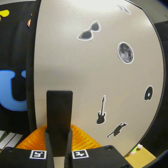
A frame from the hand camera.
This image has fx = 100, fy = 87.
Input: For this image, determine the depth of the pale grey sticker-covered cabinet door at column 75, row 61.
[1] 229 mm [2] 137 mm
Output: [2] 137 mm
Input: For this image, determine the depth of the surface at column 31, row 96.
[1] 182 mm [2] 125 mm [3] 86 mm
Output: [2] 125 mm
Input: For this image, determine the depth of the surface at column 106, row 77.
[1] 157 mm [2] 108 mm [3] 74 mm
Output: [1] 157 mm
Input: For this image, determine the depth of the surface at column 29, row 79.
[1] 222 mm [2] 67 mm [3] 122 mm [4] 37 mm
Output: [3] 122 mm
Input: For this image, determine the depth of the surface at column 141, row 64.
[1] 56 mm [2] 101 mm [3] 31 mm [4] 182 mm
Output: [4] 182 mm
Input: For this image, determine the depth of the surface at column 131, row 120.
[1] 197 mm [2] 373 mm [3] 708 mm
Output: [1] 197 mm
